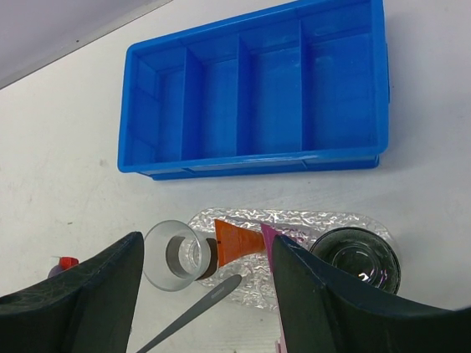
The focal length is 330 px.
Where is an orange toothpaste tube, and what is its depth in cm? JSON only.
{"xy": [239, 239], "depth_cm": 35.2}
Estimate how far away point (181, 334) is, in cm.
48.9
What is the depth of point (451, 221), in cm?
37.0
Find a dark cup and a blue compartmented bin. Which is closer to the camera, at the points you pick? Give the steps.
Dark cup: pixel (356, 260), depth: about 37.4 cm
Blue compartmented bin: pixel (256, 93), depth: about 48.3 cm
Depths: 37.4 < 48.3
Closer: dark cup
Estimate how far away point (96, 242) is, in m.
0.580
